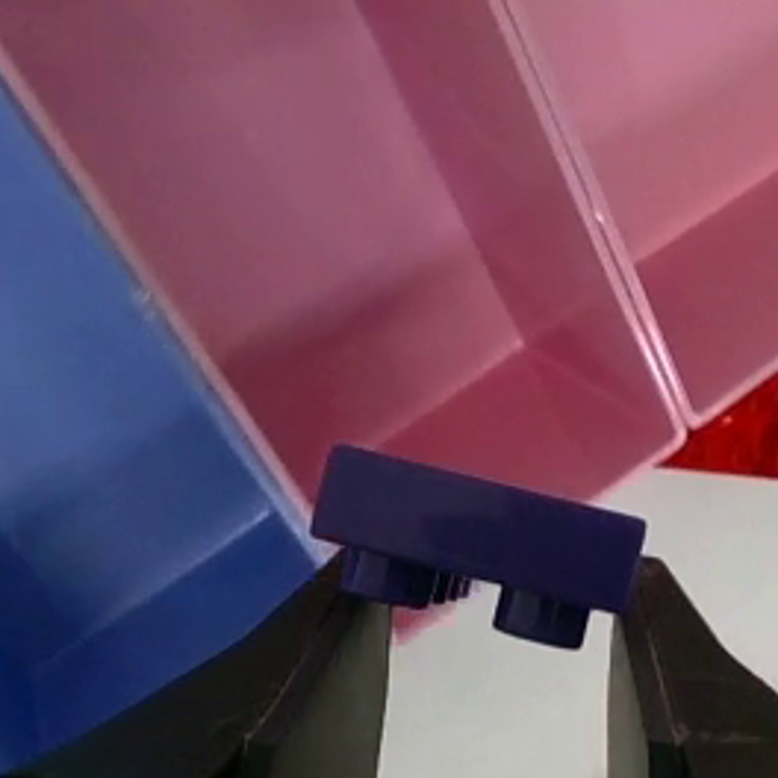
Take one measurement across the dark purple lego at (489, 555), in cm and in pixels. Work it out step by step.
Actual size ≈ 3.1 cm
Edges: (316, 513), (628, 590)
Apparent size = √((628 − 316)² + (590 − 513)²) = 321 px
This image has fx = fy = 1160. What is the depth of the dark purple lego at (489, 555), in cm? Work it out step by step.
Depth = focal length × actual size ÷ apparent size = 1160 × 3.1 ÷ 321 = 11.2 cm
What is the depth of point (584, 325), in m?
0.246
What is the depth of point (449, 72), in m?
0.224
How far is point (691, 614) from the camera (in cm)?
11.7
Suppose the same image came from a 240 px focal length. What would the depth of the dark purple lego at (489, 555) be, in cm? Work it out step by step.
Depth = focal length × actual size ÷ apparent size = 240 × 3.1 ÷ 321 = 2.3 cm
